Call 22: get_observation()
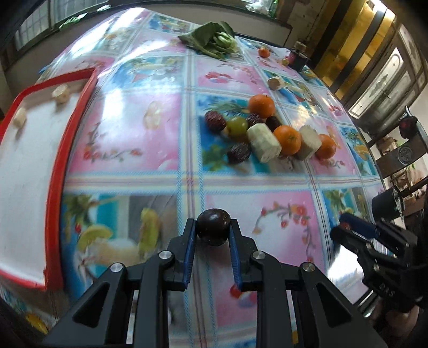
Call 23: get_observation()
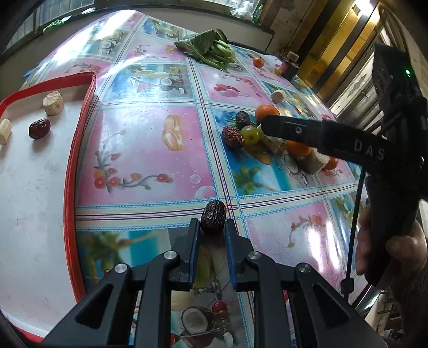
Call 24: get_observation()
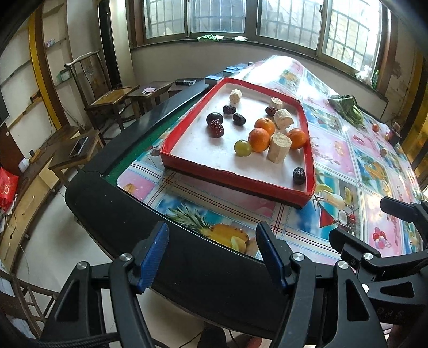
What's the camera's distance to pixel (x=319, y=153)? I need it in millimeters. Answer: 262mm
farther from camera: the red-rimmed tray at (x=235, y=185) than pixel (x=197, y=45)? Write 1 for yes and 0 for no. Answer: 0
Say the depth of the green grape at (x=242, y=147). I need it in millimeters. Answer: 223mm
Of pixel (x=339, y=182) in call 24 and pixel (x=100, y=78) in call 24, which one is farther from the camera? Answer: Pixel (x=100, y=78) in call 24
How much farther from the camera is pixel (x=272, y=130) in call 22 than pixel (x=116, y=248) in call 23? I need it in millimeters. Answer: 90mm
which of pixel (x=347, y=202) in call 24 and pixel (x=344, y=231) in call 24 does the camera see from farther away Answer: Pixel (x=347, y=202) in call 24
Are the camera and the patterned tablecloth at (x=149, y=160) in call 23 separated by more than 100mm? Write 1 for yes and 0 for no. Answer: 1
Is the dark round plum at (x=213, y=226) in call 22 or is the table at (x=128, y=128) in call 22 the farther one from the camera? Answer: The table
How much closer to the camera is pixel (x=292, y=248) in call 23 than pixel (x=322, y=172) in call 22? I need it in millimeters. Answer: 49mm
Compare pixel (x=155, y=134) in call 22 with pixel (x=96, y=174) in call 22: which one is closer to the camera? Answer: Pixel (x=96, y=174) in call 22
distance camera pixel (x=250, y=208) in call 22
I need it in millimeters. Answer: 149mm
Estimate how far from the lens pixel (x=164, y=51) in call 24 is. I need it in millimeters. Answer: 1246mm
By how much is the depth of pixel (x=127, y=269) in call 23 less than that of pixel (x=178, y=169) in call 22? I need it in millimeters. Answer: 87mm
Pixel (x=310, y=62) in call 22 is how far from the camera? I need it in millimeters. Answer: 963mm
